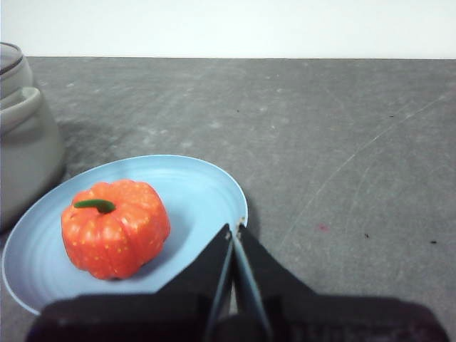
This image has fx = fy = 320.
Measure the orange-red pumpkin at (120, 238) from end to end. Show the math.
Real size ≈ 7.8 cm
Endpoints: (92, 187), (137, 270)
Apparent size = √((137 − 92)² + (270 − 187)²) = 94 px
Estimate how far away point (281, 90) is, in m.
0.568
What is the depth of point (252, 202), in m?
0.325
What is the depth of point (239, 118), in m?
0.485
